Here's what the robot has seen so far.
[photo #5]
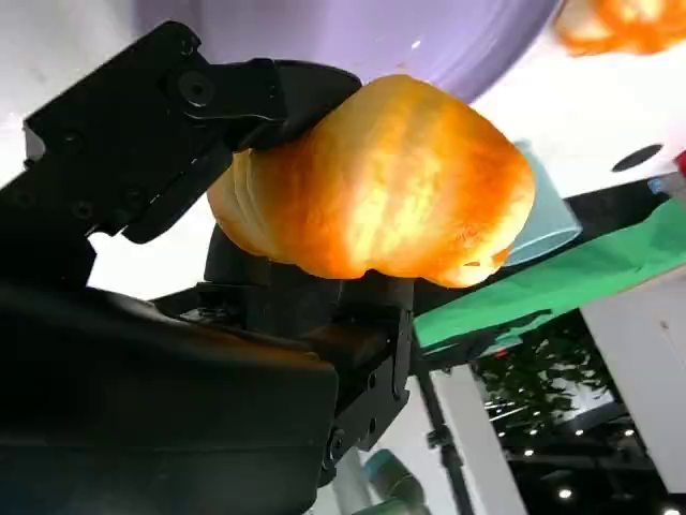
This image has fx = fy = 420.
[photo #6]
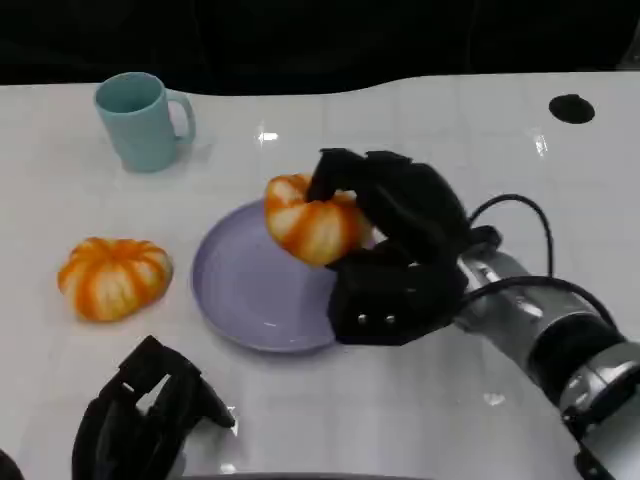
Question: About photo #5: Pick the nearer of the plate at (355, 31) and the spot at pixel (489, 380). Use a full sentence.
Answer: Of the plate at (355, 31) and the spot at pixel (489, 380), the shallower in depth is the plate at (355, 31).

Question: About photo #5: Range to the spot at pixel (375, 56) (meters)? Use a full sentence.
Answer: Measured from the camera, the spot at pixel (375, 56) is 0.23 m away.

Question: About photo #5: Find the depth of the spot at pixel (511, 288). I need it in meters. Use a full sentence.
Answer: The distance between the camera and the spot at pixel (511, 288) comes out to 0.80 m.

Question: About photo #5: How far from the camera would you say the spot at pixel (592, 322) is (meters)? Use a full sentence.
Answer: Judging by eye, the spot at pixel (592, 322) is 2.60 m from the camera.

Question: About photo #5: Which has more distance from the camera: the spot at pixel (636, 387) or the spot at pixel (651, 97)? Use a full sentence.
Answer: Of the spot at pixel (651, 97) and the spot at pixel (636, 387), the one sitting further away is the spot at pixel (636, 387).

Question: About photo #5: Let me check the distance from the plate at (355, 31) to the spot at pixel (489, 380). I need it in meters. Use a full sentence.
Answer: The plate at (355, 31) and the spot at pixel (489, 380) are 4.48 m apart.

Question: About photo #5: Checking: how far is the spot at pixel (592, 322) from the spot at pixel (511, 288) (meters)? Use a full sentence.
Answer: As the crow flies, the spot at pixel (592, 322) to the spot at pixel (511, 288) is 2.21 m.

